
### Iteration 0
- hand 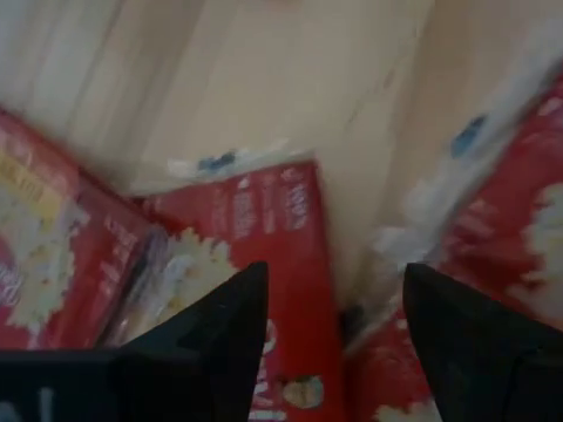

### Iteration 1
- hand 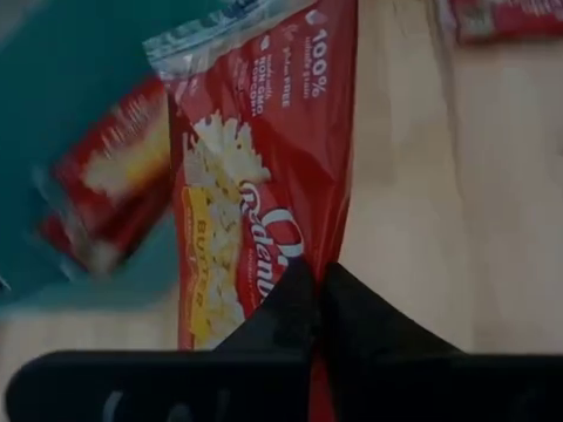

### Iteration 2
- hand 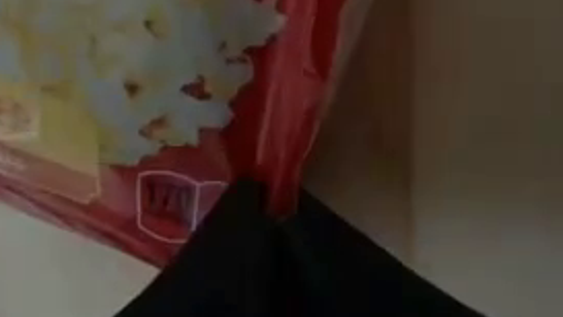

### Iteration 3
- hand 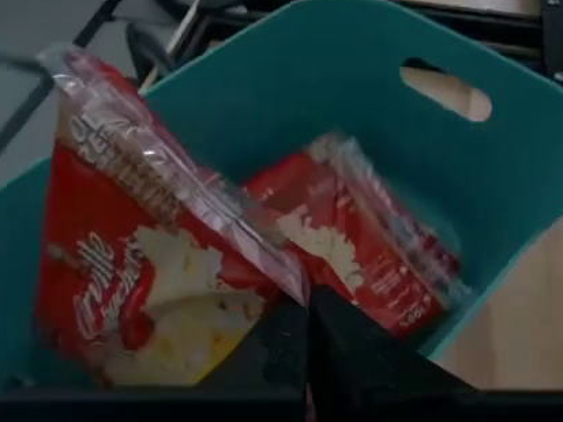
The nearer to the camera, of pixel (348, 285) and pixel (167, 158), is pixel (167, 158).
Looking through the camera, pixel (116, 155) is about 108 mm away.
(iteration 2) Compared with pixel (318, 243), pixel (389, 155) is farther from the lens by 29 mm.
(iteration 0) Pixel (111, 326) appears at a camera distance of 150 mm.
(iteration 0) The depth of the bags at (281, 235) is 138 mm.
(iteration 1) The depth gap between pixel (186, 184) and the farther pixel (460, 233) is 132 mm.
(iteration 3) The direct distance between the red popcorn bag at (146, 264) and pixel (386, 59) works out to 218 mm.
